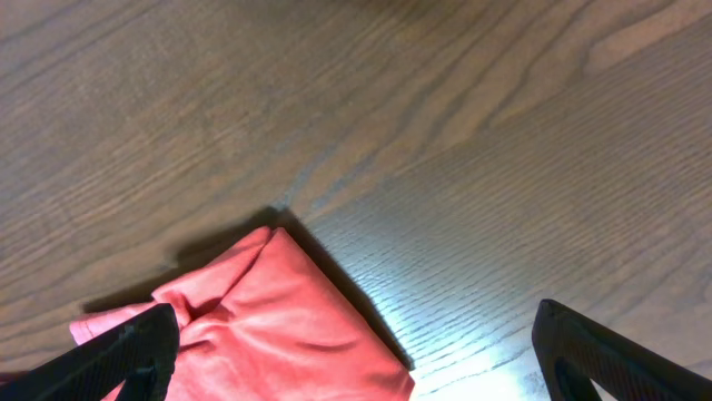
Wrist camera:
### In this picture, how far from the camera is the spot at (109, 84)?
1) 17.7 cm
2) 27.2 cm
2

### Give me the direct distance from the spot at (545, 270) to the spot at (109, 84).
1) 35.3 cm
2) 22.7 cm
1

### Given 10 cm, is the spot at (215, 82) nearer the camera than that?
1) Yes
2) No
2

